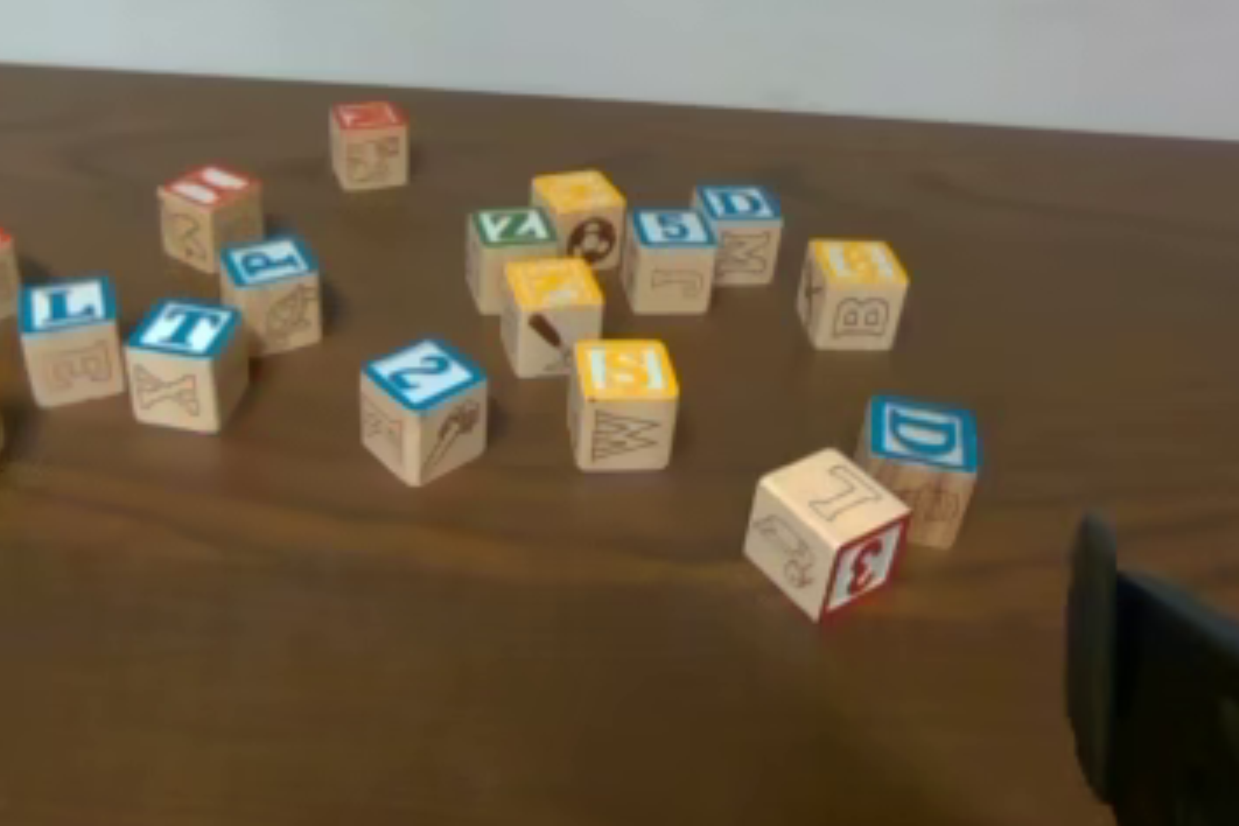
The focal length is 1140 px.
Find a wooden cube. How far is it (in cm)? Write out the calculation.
Position in the image: (824, 544)
Endpoints: (768, 478), (881, 583)
Apparent size = sqrt((881 - 768)**2 + (583 - 478)**2) = 154 px
Real size ~ 4.3 cm
Depth = focal length * real size / apparent size = 1140 * 4.3 / 154 = 31.8 cm
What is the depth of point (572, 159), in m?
0.553
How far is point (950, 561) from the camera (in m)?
0.335
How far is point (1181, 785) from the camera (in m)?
0.084
